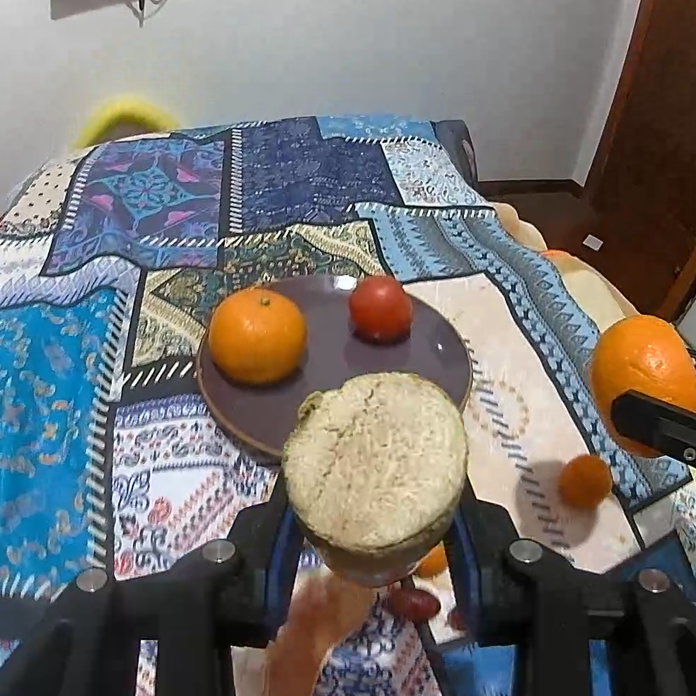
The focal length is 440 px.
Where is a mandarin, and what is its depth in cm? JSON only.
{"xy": [257, 335], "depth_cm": 26.7}
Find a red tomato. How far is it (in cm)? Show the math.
Position in the image: (381, 309)
Edge pixels: (380, 275), (380, 344)
Size in the image = 344 - 275 = 69 px
Real size ≈ 5.3 cm
Depth = focal length * real size / size in the image = 440 * 5.3 / 69 = 33.8 cm
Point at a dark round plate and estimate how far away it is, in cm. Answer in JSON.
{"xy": [261, 415], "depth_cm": 27.3}
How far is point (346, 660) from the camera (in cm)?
18.1
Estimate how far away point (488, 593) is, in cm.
7.1
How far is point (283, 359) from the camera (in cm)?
27.9
